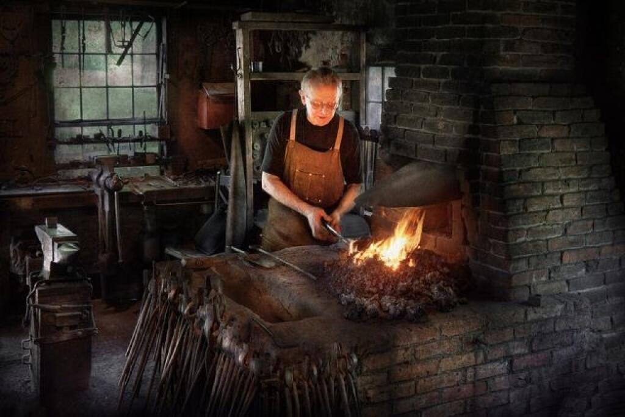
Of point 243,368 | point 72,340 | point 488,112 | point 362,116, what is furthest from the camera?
point 362,116

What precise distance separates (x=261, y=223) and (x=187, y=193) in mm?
1283

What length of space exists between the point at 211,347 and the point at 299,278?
927 millimetres

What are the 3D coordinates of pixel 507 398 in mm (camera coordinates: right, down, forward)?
(1077, 1048, 4520)

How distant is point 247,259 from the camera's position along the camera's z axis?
17.2 feet

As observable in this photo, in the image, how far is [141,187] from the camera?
29.3 feet

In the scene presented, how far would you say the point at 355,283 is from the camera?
15.1 ft

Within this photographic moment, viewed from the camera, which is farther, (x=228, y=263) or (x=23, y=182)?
(x=23, y=182)

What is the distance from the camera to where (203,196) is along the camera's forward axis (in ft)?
29.8

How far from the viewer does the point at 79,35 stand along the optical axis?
361 inches

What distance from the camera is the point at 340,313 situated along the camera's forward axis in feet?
14.3

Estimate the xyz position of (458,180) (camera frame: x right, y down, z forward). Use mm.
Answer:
(858, -165, 4824)

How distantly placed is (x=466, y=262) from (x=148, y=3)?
18.7ft

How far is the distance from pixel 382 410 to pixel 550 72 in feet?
7.31

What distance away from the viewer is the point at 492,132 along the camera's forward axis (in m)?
4.56

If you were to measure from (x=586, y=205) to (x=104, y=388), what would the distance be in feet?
12.0

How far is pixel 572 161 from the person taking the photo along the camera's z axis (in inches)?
188

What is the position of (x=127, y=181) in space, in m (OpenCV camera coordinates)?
(-2.08, -0.30, 9.17)

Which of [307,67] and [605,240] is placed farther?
[307,67]

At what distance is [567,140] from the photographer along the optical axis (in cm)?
477

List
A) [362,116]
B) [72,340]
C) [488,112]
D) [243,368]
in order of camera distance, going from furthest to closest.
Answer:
[362,116], [72,340], [488,112], [243,368]

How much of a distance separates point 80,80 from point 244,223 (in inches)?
113

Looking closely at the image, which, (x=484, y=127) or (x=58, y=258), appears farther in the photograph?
(x=58, y=258)
